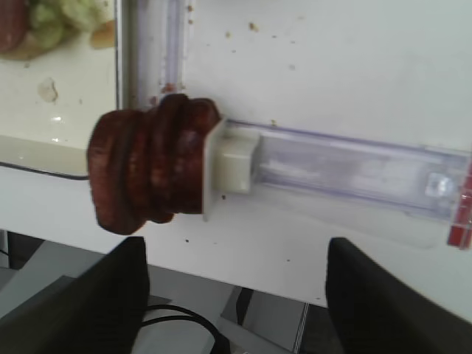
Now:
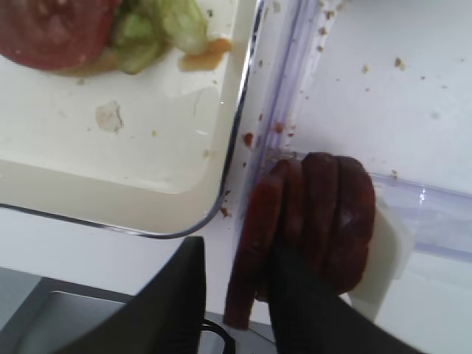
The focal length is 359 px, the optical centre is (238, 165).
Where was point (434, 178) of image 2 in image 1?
[303, 124]
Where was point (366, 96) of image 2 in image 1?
[233, 57]
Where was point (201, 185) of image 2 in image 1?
hidden
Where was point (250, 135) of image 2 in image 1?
[155, 98]
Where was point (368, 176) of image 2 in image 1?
[210, 106]
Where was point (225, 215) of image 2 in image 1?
hidden
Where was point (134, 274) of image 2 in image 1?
[81, 226]
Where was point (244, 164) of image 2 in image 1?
hidden
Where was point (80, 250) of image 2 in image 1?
[39, 205]
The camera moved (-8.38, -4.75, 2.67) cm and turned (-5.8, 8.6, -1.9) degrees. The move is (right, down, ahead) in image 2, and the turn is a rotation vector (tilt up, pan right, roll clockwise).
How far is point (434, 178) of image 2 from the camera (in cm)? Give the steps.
Same point in image 1: (303, 124)
Lens distortion: small
Without the rotation = (303, 124) rotated by (5.8, -8.6, 1.9) degrees = (251, 89)
Disparity in x = 251 - 434 = -183 px
Pixels from centre = 251 - 238 = 13 px
Depth = (focal length * move right - pixels from centre * move ahead) / disparity = (359 * (-8.38) - 13 * 2.67) / (-183) = (-3008.42 - 34.71) / (-183) = -3043.13 / (-183) = 16.6 cm
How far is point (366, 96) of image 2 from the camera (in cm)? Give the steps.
Same point in image 1: (233, 57)
Lens distortion: small
Without the rotation = (233, 57) rotated by (5.8, -8.6, 1.9) degrees = (182, 13)
Disparity in x = 182 - 366 = -184 px
Pixels from centre = 182 - 238 = -56 px
Depth = (focal length * move right - pixels from centre * move ahead) / disparity = (359 * (-8.38) - (-56) * 2.67) / (-184) = (-3008.42 - (-149.52)) / (-184) = -2858.9 / (-184) = 15.5 cm
